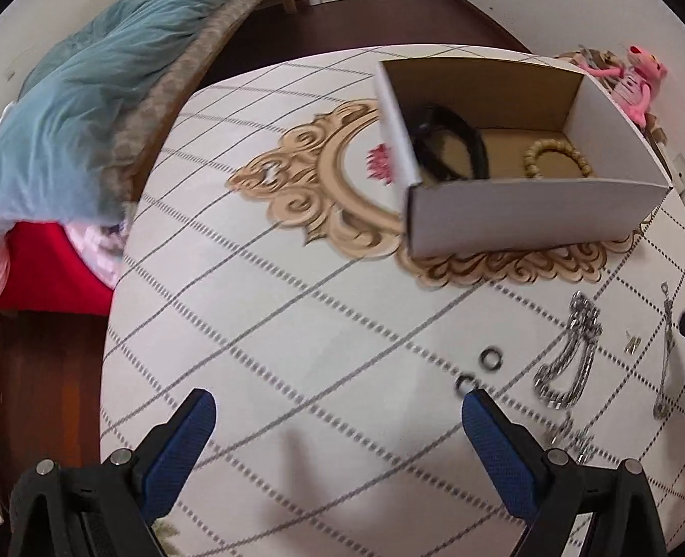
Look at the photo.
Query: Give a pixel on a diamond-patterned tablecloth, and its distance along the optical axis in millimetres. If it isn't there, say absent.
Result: (259,338), 182 millimetres
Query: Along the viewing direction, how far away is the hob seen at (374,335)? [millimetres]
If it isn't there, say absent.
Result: absent
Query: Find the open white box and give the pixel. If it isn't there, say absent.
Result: (532,214)
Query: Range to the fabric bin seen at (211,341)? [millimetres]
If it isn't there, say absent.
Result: absent
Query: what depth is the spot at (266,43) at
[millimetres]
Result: 1317 millimetres
